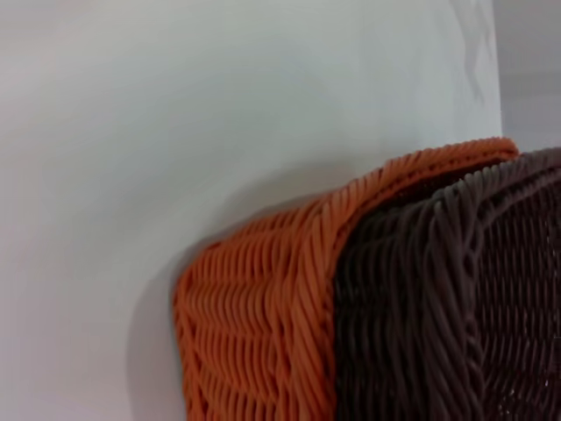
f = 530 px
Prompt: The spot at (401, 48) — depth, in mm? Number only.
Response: 428

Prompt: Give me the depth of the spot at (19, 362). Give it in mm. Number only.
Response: 194

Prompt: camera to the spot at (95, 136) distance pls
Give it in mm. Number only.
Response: 213

